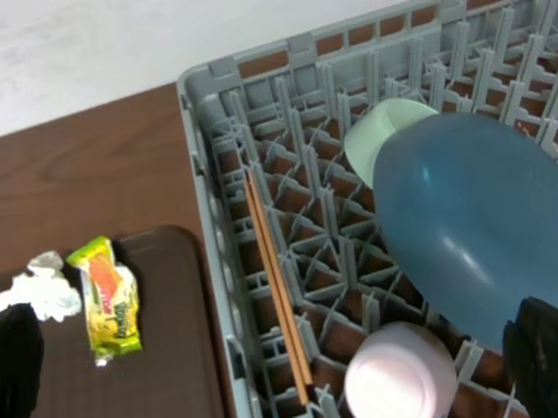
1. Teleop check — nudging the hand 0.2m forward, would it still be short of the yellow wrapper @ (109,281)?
Yes.
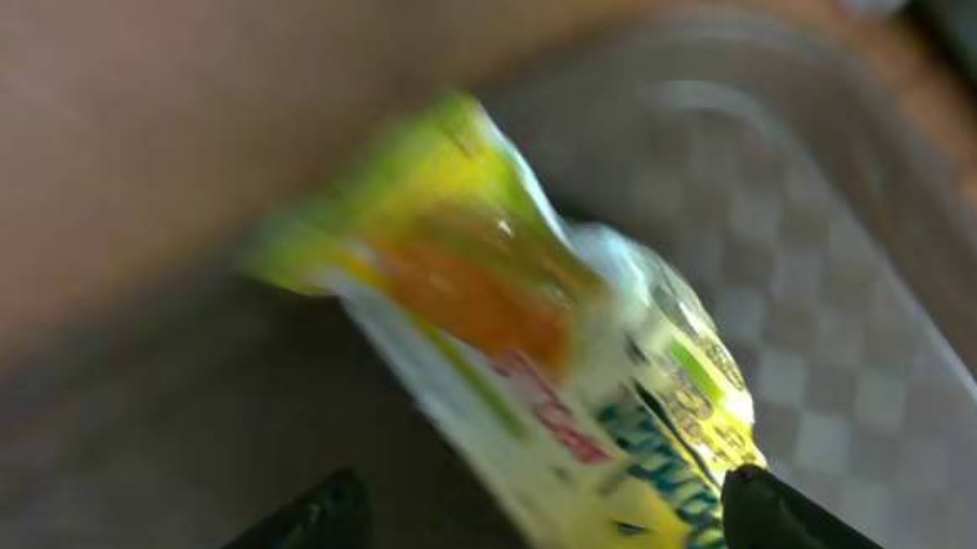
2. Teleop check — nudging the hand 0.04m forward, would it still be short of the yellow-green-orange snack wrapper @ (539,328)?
No.
